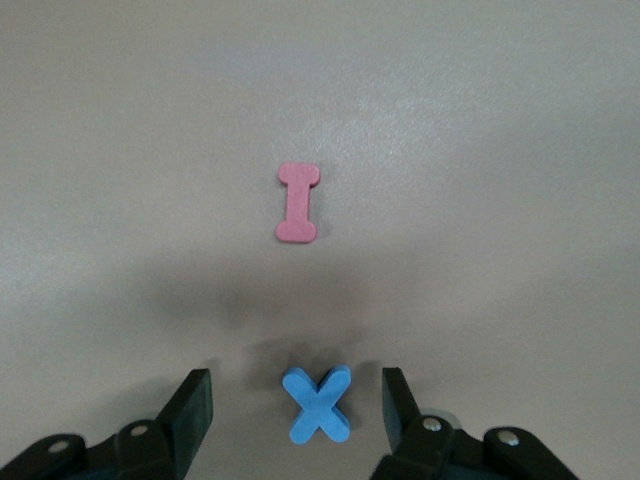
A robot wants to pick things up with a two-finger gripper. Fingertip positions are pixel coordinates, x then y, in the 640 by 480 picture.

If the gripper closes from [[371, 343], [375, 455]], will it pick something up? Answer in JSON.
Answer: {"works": false, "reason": "misses"}

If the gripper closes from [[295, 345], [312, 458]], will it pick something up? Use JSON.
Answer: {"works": true}

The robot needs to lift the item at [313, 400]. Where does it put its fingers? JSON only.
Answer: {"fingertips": [[259, 403], [375, 400]]}

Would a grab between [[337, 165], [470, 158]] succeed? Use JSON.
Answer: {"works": false, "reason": "misses"}

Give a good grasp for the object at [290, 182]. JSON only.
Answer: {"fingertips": [[252, 201], [345, 203]]}

